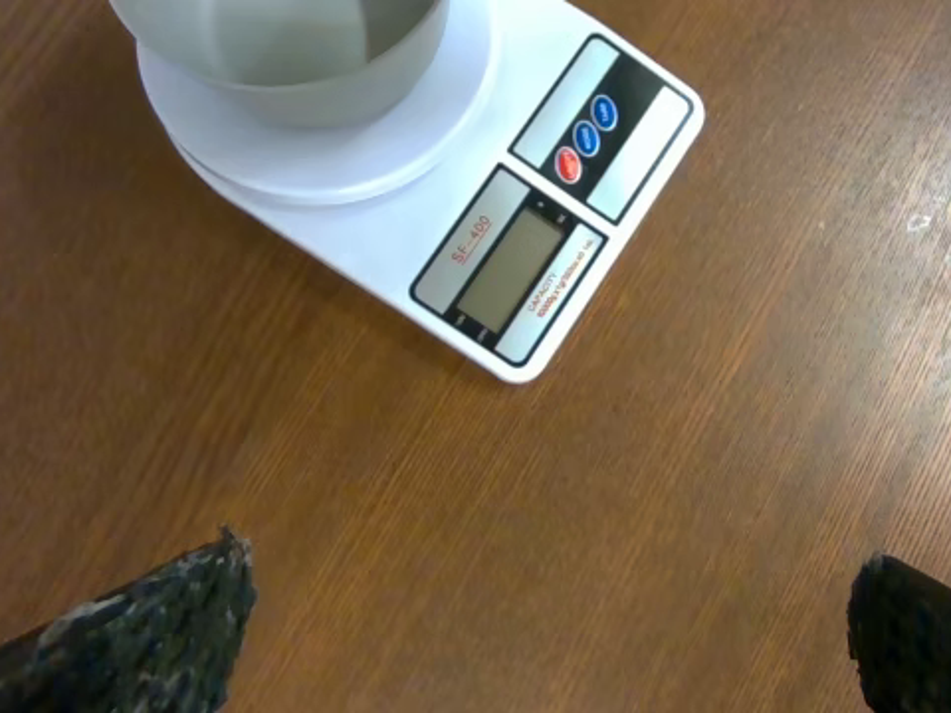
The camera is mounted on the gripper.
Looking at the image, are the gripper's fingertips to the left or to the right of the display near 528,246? Right.
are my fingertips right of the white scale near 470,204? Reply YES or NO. YES.
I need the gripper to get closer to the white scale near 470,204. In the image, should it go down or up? Up.
